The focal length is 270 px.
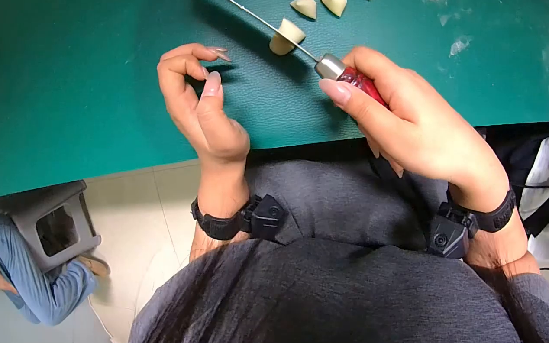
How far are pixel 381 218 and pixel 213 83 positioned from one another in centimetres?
24.7

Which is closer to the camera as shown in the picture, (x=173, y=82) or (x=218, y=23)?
(x=173, y=82)

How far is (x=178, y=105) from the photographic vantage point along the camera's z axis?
7.94 inches

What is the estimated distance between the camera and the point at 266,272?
21.9 centimetres

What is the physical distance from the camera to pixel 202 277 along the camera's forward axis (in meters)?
0.24

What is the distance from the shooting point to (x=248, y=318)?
0.575 ft

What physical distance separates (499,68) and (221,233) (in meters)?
0.41

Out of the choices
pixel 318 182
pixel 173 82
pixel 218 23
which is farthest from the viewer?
pixel 318 182

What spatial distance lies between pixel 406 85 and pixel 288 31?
0.14 m

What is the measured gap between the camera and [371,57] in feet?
0.55

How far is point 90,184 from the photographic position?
50.43 inches

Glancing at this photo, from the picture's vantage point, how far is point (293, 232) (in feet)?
1.07

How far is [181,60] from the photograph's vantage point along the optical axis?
0.19 m

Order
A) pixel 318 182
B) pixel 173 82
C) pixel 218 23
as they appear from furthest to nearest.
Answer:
pixel 318 182
pixel 218 23
pixel 173 82

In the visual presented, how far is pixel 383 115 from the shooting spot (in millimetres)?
160

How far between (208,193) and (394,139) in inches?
7.54

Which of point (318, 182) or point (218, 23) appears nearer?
point (218, 23)

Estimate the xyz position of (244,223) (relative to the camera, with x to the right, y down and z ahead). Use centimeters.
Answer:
(-3.5, 6.0, 30.6)

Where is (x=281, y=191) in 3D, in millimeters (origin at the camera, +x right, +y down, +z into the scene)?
(10, 28, 369)

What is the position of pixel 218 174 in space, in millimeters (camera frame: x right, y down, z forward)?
(-55, 3, 257)

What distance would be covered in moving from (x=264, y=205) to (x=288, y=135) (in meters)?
0.08

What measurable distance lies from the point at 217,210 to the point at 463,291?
249 millimetres
